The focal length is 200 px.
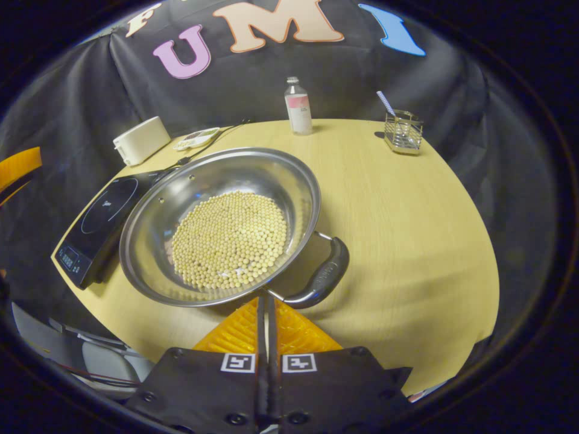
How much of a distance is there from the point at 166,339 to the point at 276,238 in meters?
0.216

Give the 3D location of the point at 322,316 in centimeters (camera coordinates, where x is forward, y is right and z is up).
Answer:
(18.4, 3.9, -12.2)

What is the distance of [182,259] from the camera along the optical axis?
0.775 feet

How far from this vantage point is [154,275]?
0.191 metres

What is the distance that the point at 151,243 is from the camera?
9.22 inches

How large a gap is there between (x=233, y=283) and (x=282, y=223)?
11.2cm

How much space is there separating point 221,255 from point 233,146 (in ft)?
1.362

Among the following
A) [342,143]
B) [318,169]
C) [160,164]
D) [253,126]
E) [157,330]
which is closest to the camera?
[157,330]

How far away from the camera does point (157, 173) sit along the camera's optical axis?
0.367m

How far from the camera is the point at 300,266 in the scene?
23.1 cm

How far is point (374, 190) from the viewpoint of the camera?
1.035 ft

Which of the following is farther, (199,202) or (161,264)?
(199,202)

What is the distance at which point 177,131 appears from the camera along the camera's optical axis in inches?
28.72

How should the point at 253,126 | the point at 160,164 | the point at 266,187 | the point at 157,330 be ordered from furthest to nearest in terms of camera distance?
the point at 253,126 > the point at 160,164 > the point at 266,187 > the point at 157,330

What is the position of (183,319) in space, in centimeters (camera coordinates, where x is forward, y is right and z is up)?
(18.4, -12.9, -14.7)

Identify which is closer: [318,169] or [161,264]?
[161,264]

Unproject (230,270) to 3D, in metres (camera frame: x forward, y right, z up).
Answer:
(0.221, -0.071, -0.075)

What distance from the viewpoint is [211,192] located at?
1.049 ft

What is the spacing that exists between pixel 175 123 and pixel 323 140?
2.308 feet

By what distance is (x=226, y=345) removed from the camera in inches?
3.14

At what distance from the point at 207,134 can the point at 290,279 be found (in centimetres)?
62.9

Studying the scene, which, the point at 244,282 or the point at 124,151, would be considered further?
the point at 124,151

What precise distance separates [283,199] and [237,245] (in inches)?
3.94
